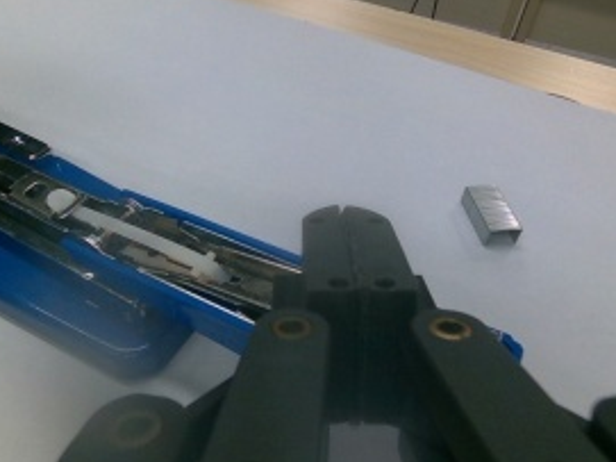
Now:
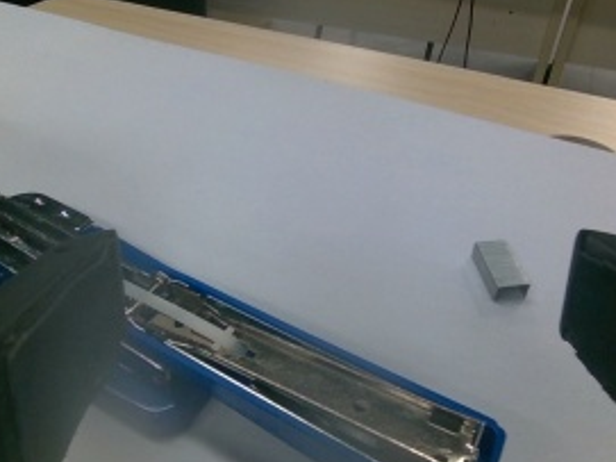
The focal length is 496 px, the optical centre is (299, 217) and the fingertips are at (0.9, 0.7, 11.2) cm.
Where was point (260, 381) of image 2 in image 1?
[247, 304]
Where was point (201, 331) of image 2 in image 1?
[178, 258]
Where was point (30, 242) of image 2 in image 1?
out of view
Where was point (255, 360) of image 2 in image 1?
[240, 285]
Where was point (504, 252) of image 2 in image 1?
[495, 197]
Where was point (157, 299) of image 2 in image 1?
[128, 226]
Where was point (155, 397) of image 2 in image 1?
[127, 336]
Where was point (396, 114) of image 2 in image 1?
[377, 58]
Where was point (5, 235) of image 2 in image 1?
out of view
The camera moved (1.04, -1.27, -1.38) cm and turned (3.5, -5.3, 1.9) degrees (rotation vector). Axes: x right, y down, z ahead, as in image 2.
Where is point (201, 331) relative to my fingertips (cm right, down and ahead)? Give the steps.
In image 1: (178, 258)
Lens distortion: small
Corrected for the turn = (178, 258) rotated by (-3.5, 5.3, -1.9) degrees = (227, 291)
Parallax in y = 291 - 331 = -40 px
Pixels from centre = 291 - 217 = 74 px
Depth = (focal length * move down - pixels from centre * move ahead) / parallax = (496 * (-1.27) - 74 * (-1.38)) / (-40) = (-629.92 - (-102.12)) / (-40) = -527.8 / (-40) = 13.2 cm
Right of the camera = (x - centre x) * depth / focal length = (201 - 299) * 13.2 / 496 = -2.6 cm
Down from the camera = (y - centre y) * depth / focal length = (331 - 217) * 13.2 / 496 = 3.0 cm
From the fingertips = (right, down, depth) - fingertips = (-2.6, 3.0, 13.2) - (0.9, 0.7, 11.2) = (-3.5, 2.3, 2.0) cm
Would closing now pinch that exact spot? no
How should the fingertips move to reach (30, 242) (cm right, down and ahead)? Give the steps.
In image 1: out of view, so can't triangulate
Estimated depth: about 17.5 cm
Right of the camera = (x - centre x) * depth / focal length = (30 - 299) * 17.5 / 496 = -9.5 cm
Down from the camera = (y - centre y) * depth / focal length = (242 - 217) * 17.5 / 496 = 0.9 cm
From the fingertips = (right, down, depth) - fingertips = (-9.5, 0.9, 17.5) - (0.9, 0.7, 11.2) = (-10.4, 0.2, 6.3) cm
Would closing now pinch that exact spot? no
